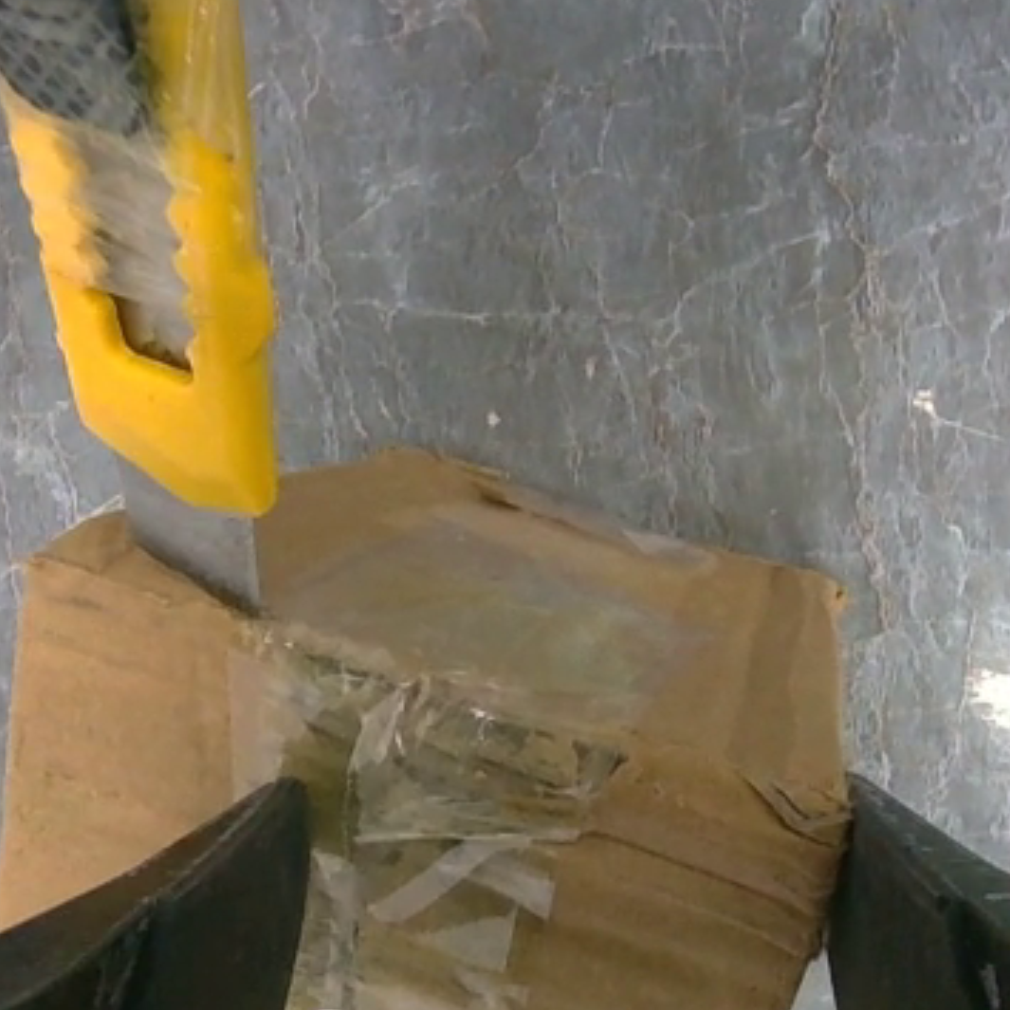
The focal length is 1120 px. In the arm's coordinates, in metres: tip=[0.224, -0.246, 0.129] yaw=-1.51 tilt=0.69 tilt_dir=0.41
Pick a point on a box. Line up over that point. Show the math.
Box: at (553, 724)
Going straight down, the gripper lands at: (561, 798)
Gap right in the image ≈ 0.004 m
Gap up in the image ≈ 0.015 m
Image right, in the arm's axes = (cos(yaw), sin(yaw)) = (cos(-1.51), sin(-1.51)) = (0.061, -0.998)
Image up, in the arm's axes = (-sin(yaw), cos(yaw)) = (0.998, 0.061)
Move = gap right * image right + gap up * image up = 0.004 * (0.061, -0.998) + 0.015 * (0.998, 0.061) = (0.015, -0.003) m
Target = tip + move = (0.224, -0.246) + (0.015, -0.003) = (0.239, -0.249) m
Distance to move = sqrt(0.015^2 + (-0.003)^2) = 0.015 m
Lined up already (within 0.02 m)? 0.015 < 0.02, so yes
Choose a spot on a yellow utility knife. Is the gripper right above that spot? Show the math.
Yellow utility knife: at (118, 64)
Going straight down, the gripper lands at: (561, 798)
Gap right in the image ≈ -0.024 m
Gap up in the image ≈ 0.080 m
Image right, in the arm's axes = (cos(yaw), sin(yaw)) = (cos(-1.51), sin(-1.51)) = (0.061, -0.998)
Image up, in the arm's axes = (-sin(yaw), cos(yaw)) = (0.998, 0.061)
Move = gap right * image right + gap up * image up = -0.024 * (0.061, -0.998) + 0.080 * (0.998, 0.061) = (0.078, 0.029) m
Target = tip + move = (0.224, -0.246) + (0.078, 0.029) = (0.302, -0.217) m
Distance to move = sqrt(0.078^2 + 0.029^2) = 0.083 m
Lined up (within 0.02 m)? 0.083 >= 0.02, so no
